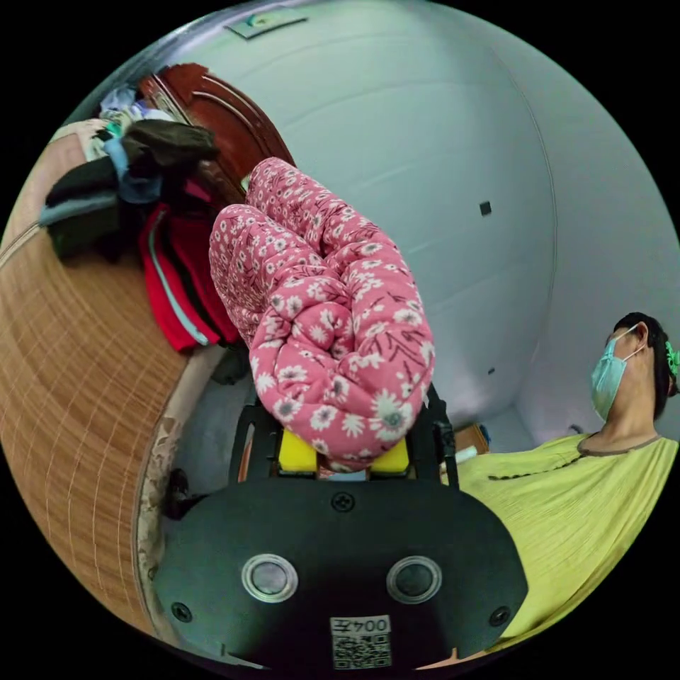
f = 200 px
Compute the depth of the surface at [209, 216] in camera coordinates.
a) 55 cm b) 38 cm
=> a
